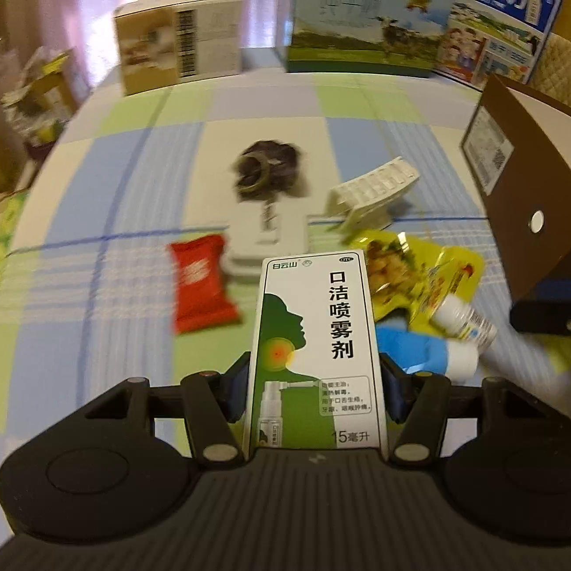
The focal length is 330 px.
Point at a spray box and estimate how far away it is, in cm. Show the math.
Position in the image: (315, 383)
Endpoints: (251, 351), (378, 353)
Apparent span = sqrt((378 - 251)^2 + (353 - 351)^2) = 127 px
True span ≈ 5.4 cm
Distance from the camera = focal length * true span / apparent span = 330 * 5.4 / 127 = 14.0 cm
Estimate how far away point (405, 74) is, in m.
0.493
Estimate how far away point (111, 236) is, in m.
0.246
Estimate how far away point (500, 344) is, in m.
0.234
